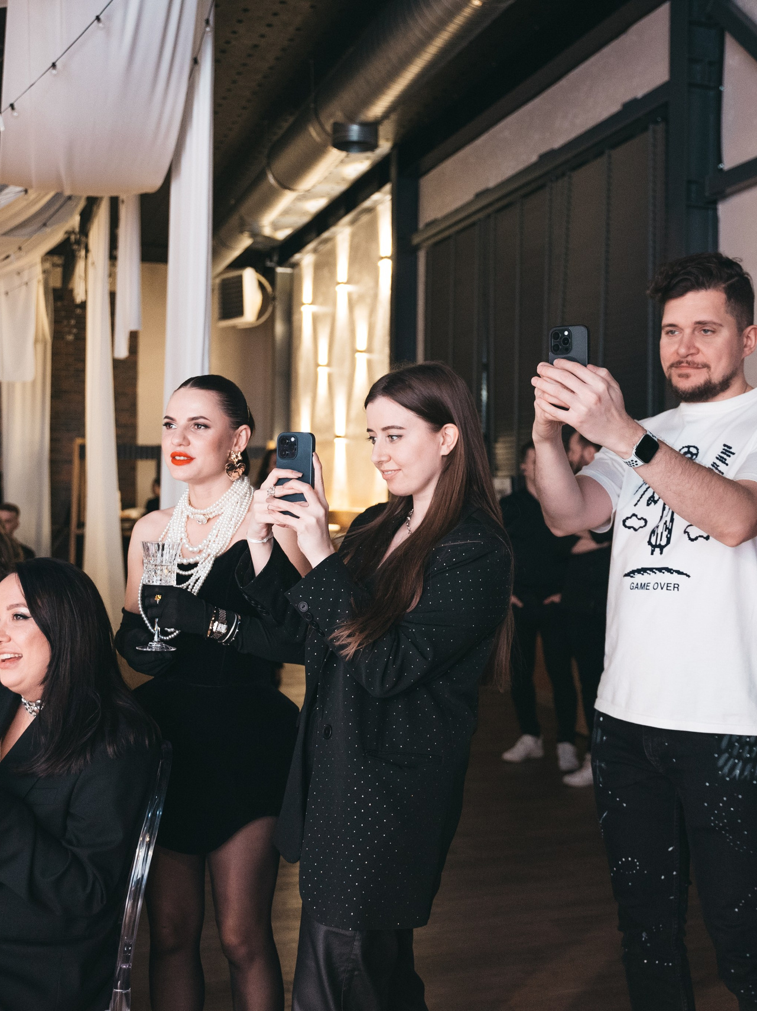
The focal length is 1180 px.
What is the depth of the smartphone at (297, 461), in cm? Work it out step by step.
Edges: (296, 431), (294, 502)
Physical span across the line of sight ≈ 11.7 cm
Span in pixels = √((296 - 294)² + (502 - 431)²) = 71 px
Depth = focal length × physical span / span in pixels = 1180 × 11.7 / 71 = 194.5 cm
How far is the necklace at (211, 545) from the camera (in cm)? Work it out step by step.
Edges: (242, 478), (177, 586)
Physical span across the line of sight ≈ 24.8 cm
Span in pixels = √((242 - 177)² + (586 - 478)²) = 126 px
Depth = focal length × physical span / span in pixels = 1180 × 24.8 / 126 = 232.3 cm
